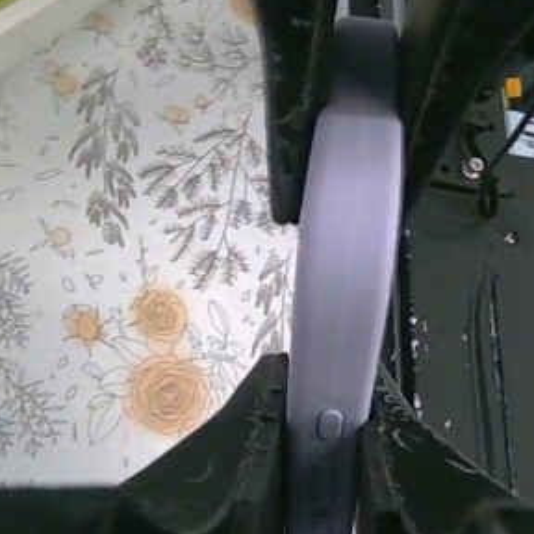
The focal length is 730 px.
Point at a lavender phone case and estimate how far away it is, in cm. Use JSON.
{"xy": [342, 293], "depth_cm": 9.2}
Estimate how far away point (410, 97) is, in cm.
10.0
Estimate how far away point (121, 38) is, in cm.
41.9
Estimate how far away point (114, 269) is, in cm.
37.6
